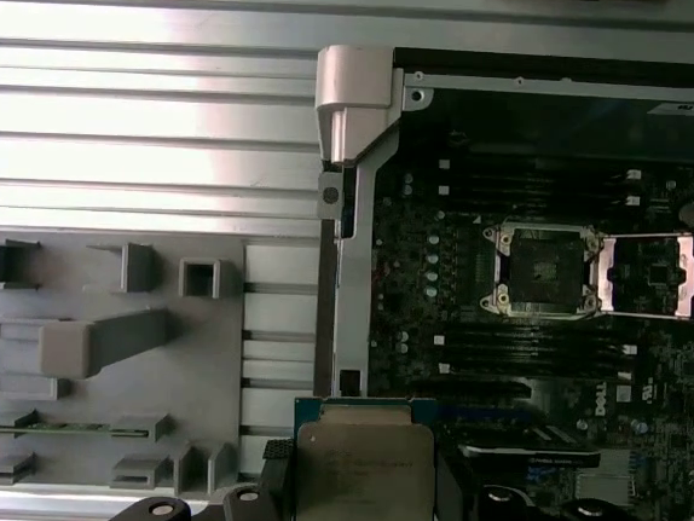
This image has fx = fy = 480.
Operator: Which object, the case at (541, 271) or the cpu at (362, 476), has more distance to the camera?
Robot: case
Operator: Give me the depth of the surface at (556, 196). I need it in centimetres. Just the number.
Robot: 38.5
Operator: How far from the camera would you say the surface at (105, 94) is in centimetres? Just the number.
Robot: 40.4
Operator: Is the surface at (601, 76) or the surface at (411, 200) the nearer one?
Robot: surface at (601, 76)
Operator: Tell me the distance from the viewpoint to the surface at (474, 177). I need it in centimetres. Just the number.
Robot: 38.2
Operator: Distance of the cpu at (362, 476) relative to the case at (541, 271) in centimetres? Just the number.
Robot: 28.6
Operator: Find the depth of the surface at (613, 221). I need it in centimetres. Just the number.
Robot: 38.5
